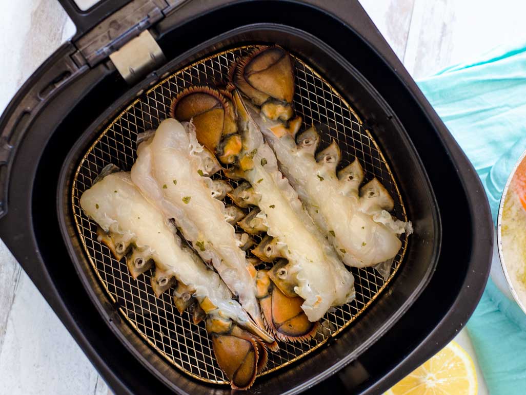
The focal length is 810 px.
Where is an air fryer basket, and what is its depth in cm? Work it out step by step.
Position in the image: (162, 309)
Edge pixels: (127, 319), (336, 92)
Span in pixels = sqrt((336 - 127)**2 + (319 - 92)**2) = 309 px
Physical span ~ 19.6 cm
Distance from the camera = focal length * physical span / span in pixels = 810 * 19.6 / 309 = 51.4 cm
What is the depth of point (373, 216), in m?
0.52
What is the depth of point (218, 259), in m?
0.52
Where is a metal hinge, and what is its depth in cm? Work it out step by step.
Position in the image: (138, 57)
Edge pixels: (119, 71), (157, 43)
Span in pixels = sqrt((157 - 119)**2 + (71 - 43)**2) = 47 px
Physical span ~ 2.7 cm
Distance from the camera = focal length * physical span / span in pixels = 810 * 2.7 / 47 = 46.5 cm
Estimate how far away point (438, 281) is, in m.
0.49
